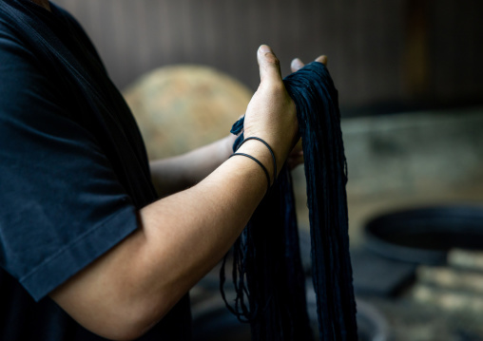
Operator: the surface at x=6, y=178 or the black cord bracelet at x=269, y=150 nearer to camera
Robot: The surface at x=6, y=178
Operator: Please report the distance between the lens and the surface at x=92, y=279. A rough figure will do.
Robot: 35 inches
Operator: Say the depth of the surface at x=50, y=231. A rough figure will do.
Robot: 34 inches
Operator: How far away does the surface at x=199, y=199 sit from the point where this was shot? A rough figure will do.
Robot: 37 inches
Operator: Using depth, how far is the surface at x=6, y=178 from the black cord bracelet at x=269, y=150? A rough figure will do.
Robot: 13 inches
